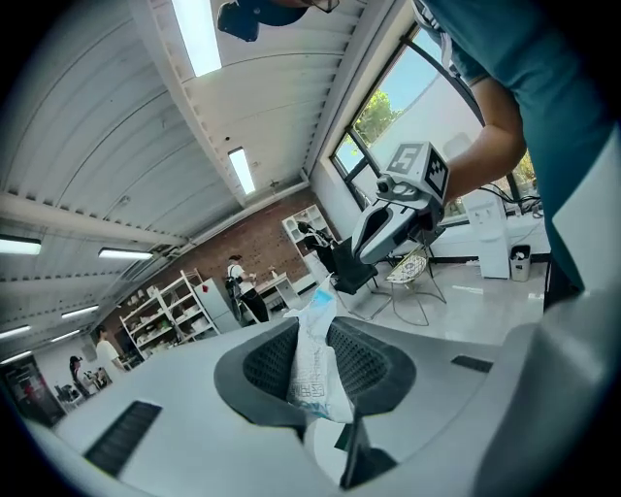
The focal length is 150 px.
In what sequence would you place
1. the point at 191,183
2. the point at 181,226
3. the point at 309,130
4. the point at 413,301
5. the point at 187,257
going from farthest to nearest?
the point at 187,257 → the point at 181,226 → the point at 309,130 → the point at 191,183 → the point at 413,301

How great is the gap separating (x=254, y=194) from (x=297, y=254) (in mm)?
2263

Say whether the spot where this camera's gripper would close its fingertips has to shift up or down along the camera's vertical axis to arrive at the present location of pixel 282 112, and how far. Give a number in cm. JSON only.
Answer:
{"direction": "up", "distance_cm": 222.2}

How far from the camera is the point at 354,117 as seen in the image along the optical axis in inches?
88.75

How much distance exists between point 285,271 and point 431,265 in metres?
3.744

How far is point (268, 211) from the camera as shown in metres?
4.432

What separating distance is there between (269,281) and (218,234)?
83.17 inches

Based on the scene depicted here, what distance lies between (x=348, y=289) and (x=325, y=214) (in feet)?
11.208

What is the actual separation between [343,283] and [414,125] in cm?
258.0

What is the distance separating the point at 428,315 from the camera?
1.286m

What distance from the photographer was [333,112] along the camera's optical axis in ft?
6.815

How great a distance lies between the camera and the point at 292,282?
14.850 ft

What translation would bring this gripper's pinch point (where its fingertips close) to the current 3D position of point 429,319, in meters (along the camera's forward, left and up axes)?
(1.121, -1.282, -0.746)

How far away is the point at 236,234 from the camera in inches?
163.94

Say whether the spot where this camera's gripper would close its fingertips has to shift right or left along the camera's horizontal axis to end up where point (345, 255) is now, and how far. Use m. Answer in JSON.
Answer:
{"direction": "right", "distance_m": 0.440}

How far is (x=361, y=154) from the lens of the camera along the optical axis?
2811 mm

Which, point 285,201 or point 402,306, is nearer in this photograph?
point 402,306

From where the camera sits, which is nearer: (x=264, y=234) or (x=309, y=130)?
(x=309, y=130)

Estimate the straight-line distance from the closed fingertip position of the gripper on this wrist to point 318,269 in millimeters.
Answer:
4385

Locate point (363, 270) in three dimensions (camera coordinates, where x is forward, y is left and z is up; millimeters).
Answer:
(1943, -734, -334)

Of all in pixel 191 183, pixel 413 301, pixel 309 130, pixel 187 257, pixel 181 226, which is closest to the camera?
pixel 413 301

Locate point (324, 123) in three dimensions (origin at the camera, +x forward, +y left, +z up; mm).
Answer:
(2424, -288, 2449)

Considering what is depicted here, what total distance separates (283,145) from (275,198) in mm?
1681

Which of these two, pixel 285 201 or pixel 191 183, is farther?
pixel 285 201

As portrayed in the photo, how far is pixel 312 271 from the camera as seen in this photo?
4.419 meters

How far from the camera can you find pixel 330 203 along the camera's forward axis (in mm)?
4313

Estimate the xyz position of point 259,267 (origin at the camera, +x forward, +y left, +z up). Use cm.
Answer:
(430.2, 153.7, -64.7)
